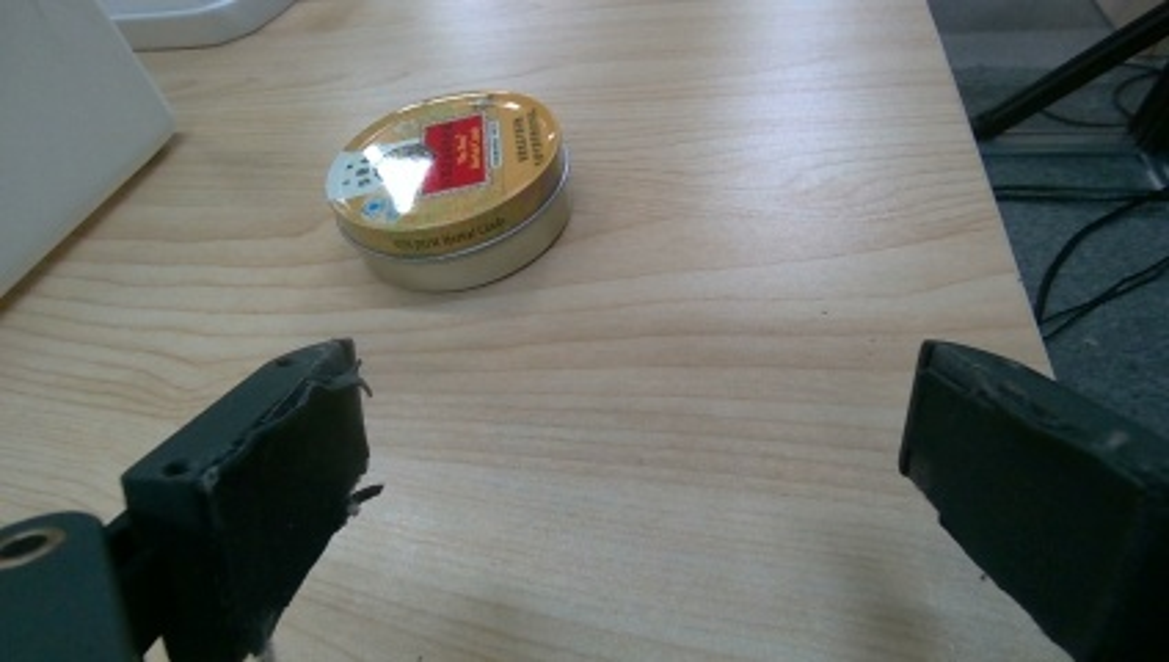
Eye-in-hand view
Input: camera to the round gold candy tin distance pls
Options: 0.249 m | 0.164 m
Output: 0.164 m
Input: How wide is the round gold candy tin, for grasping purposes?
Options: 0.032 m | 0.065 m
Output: 0.065 m
